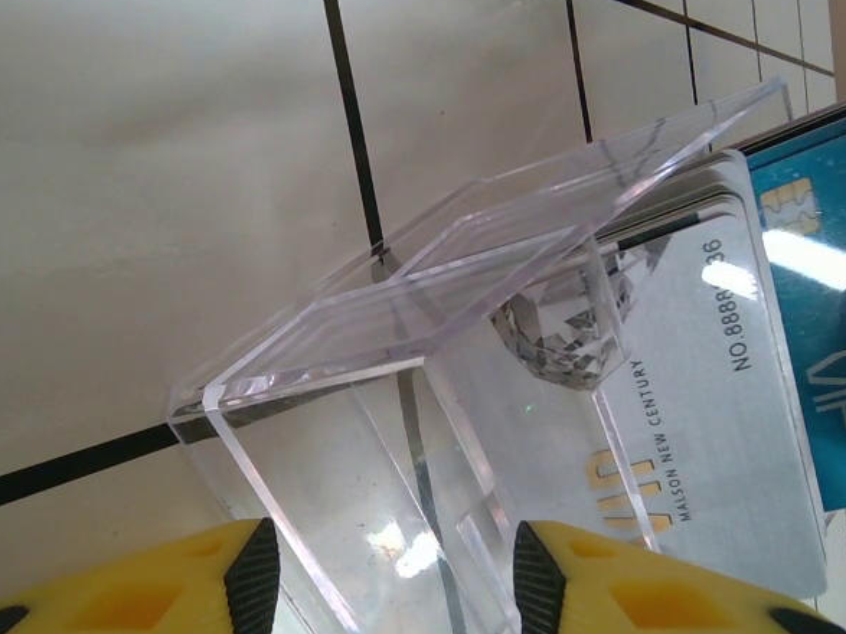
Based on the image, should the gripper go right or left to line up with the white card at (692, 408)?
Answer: Right.
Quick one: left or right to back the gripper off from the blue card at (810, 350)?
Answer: Left.
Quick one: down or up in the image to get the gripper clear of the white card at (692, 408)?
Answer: Down.
